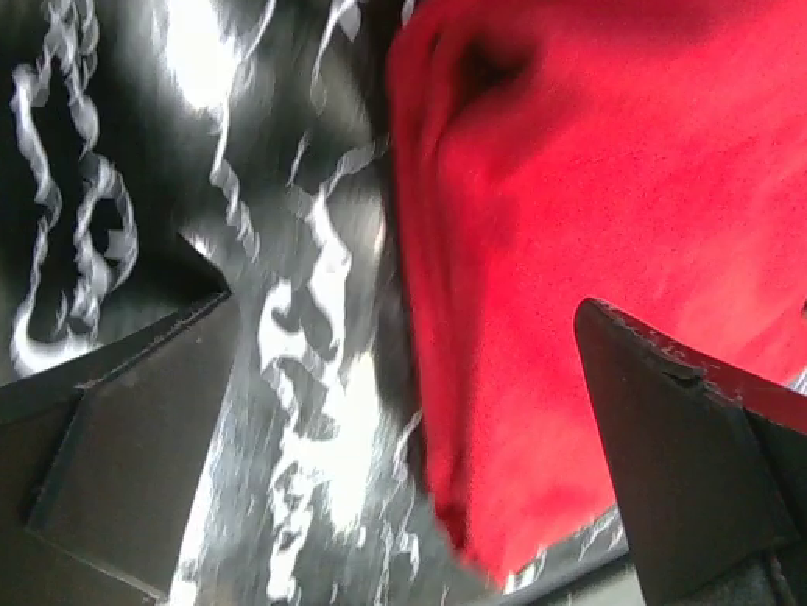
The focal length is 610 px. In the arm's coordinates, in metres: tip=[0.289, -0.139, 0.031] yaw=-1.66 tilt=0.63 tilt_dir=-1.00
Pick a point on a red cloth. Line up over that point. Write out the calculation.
Red cloth: pixel (650, 111)
Spot straight below the gripper: (362, 272)
Gap right in the image ≈ 0.068 m
Gap up in the image ≈ 0.043 m
Image right, in the arm's axes = (cos(yaw), sin(yaw)) = (cos(-1.66), sin(-1.66)) = (-0.089, -0.996)
Image up, in the arm's axes = (-sin(yaw), cos(yaw)) = (0.996, -0.089)
Move = gap right · image right + gap up · image up = 0.068 · (-0.089, -0.996) + 0.043 · (0.996, -0.089) = (0.037, -0.072) m
Goal = tip + move = (0.289, -0.139) + (0.037, -0.072) = (0.326, -0.211) m
Length of the move = √(0.037² + (-0.072)²) = 0.081 m
Lined up before moving (within 0.02 m)? 0.081 ≥ 0.02, so no
